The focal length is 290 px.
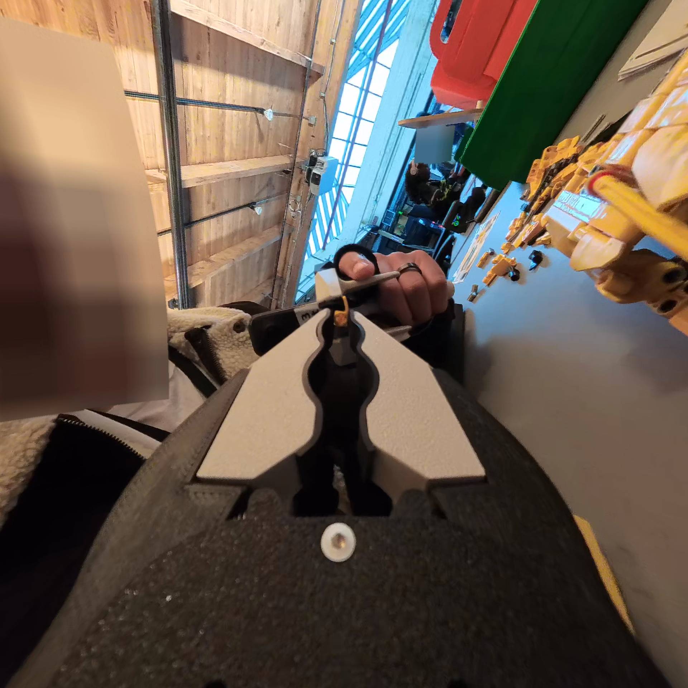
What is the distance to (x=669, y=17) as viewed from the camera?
0.774ft

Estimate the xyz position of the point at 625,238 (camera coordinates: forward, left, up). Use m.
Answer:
(0.095, -0.093, 0.035)

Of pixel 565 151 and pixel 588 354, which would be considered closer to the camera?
pixel 588 354

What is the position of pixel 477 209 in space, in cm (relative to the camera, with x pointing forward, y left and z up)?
(68.6, -31.7, 31.9)

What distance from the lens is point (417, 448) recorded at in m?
0.070

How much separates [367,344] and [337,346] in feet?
0.237

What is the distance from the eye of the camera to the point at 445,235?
1349 mm

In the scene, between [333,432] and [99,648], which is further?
[333,432]

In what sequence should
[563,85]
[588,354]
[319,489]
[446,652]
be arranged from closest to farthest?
[446,652] < [588,354] < [319,489] < [563,85]

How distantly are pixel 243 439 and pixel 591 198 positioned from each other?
175 millimetres

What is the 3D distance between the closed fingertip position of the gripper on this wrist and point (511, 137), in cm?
43.1

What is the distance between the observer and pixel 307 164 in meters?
4.947

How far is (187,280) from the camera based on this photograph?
350.0cm

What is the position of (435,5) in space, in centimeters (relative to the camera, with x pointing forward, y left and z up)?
(479.8, -152.2, 562.0)

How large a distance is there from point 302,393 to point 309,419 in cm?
1.0

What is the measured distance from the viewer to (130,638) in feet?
0.131

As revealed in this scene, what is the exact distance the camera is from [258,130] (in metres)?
3.961

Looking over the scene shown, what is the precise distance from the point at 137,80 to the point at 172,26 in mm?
557

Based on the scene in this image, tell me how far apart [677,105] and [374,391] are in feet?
0.321

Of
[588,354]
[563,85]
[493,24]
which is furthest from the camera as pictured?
[493,24]

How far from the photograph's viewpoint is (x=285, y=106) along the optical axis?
4.203 metres

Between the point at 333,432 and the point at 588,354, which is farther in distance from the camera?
the point at 333,432

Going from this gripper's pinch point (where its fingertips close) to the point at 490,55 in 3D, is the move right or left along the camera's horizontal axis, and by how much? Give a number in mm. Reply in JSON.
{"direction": "right", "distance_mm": 376}

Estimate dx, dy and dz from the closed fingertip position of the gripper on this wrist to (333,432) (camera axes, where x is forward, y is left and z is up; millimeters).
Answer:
(194, 12, -121)

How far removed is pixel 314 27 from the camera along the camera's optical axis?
357.6 centimetres

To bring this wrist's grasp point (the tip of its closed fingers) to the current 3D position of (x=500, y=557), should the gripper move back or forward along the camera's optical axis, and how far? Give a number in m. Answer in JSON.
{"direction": "back", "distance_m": 0.104}

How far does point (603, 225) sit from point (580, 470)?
10.0 centimetres
